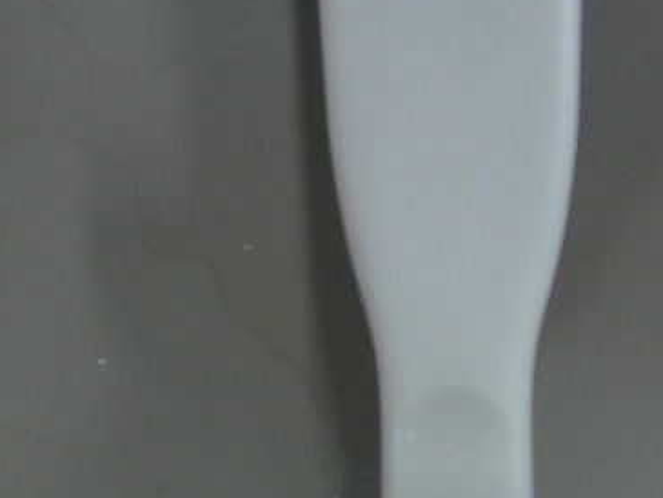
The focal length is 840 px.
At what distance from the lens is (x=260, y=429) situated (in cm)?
22.1

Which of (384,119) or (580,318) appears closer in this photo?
(384,119)

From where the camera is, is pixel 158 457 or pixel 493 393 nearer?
pixel 493 393

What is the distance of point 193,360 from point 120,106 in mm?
66

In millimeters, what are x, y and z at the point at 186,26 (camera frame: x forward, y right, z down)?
(206, -35, -54)

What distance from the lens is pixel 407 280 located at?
0.13 meters

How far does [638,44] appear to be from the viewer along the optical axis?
20.3 cm

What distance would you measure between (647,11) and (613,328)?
0.260ft

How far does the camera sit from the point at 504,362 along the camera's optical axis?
0.13 metres

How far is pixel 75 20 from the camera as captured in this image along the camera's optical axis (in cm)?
20.7

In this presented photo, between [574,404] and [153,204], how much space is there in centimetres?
12.0

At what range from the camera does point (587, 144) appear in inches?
8.15

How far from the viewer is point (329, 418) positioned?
21.9 centimetres

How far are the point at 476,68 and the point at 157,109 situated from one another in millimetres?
97

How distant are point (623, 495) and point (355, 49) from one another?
148mm

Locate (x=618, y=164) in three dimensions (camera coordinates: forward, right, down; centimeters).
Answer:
(20.8, 7.2, -2.1)

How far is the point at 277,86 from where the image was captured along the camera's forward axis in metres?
0.21

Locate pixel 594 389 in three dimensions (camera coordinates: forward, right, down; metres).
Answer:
(0.216, 0.069, 0.037)

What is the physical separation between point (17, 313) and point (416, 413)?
0.13 metres

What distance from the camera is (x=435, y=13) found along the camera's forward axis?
13.8 cm

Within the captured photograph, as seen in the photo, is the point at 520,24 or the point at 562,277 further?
the point at 562,277
